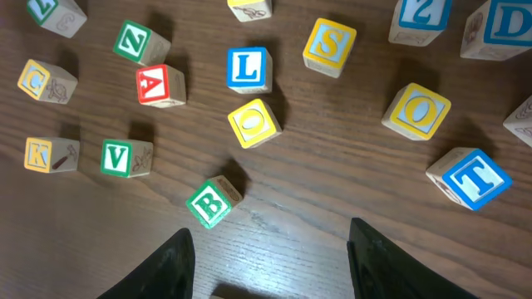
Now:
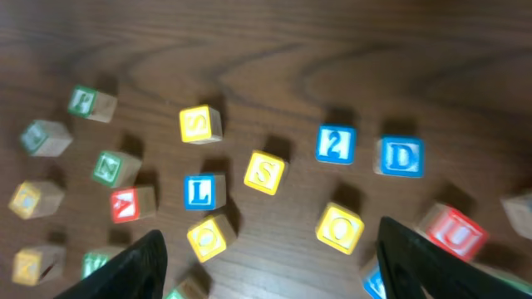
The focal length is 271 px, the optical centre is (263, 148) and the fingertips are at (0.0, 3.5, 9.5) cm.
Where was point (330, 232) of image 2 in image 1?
[406, 114]
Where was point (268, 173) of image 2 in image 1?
[335, 43]
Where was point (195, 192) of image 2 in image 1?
[241, 66]
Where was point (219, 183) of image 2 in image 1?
[268, 61]
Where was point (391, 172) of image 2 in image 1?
[494, 41]
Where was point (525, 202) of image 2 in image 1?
out of view
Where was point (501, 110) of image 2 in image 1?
out of view
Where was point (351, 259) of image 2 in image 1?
[419, 156]
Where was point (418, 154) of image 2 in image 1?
out of view
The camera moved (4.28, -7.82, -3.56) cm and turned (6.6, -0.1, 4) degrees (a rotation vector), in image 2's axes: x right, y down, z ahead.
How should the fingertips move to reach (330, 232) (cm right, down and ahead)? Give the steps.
In image 1: (406, 114)
Lens distortion: small
Corrected for the turn = (406, 114) rotated by (-6.6, 0.1, -4) degrees = (404, 136)
Shift in y = 136 - 232 = -96 px
Pixels from centre = 136 - 148 = -12 px
Depth = (focal length * move down - pixels from centre * move ahead) / shift = (271 * (-7.82) - (-12) * (-3.56)) / (-96) = (-2119.22 - 42.72) / (-96) = -2161.94 / (-96) = 22.5 cm
Right of the camera = (x - centre x) * depth / focal length = (330 - 263) * 22.5 / 271 = 5.6 cm
Down from the camera = (y - centre y) * depth / focal length = (232 - 148) * 22.5 / 271 = 7.0 cm
From the fingertips = (right, down, depth) - fingertips = (5.6, 7.0, 22.5) - (0.0, 3.5, 9.5) = (5.6, 3.5, 13.0) cm
Between the fingers? no
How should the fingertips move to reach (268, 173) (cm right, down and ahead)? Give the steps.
In image 1: (335, 43)
Lens distortion: small
Corrected for the turn = (335, 43) rotated by (-6.6, 0.1, -4) degrees = (327, 73)
Shift in y = 73 - 173 = -100 px
Pixels from centre = 73 - 148 = -75 px
Depth = (focal length * move down - pixels from centre * move ahead) / shift = (271 * (-7.82) - (-75) * (-3.56)) / (-100) = (-2119.22 - 267) / (-100) = -2386.22 / (-100) = 23.9 cm
Right of the camera = (x - centre x) * depth / focal length = (268 - 263) * 23.9 / 271 = 0.4 cm
Down from the camera = (y - centre y) * depth / focal length = (173 - 148) * 23.9 / 271 = 2.2 cm
From the fingertips = (right, down, depth) - fingertips = (0.4, 2.2, 23.9) - (0.0, 3.5, 9.5) = (0.4, -1.3, 14.4) cm
Between the fingers? no
